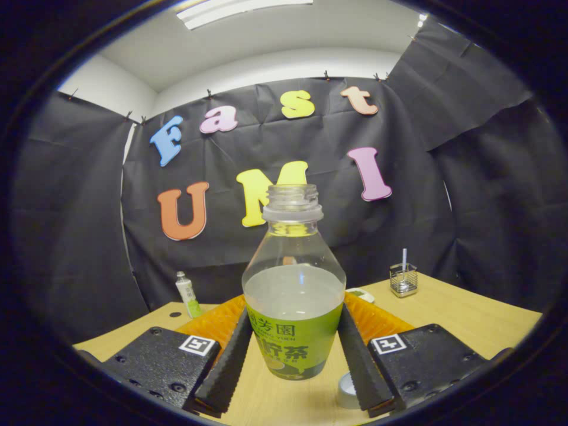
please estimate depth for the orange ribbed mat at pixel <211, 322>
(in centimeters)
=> 8.9 cm
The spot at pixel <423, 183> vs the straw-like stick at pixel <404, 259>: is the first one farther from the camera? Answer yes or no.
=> yes
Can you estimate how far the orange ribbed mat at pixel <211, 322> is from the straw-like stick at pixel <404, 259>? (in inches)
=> 24.3 in
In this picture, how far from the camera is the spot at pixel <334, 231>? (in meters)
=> 0.790 m
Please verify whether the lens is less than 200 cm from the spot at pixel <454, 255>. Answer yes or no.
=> yes
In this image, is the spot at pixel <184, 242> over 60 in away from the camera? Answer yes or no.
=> no
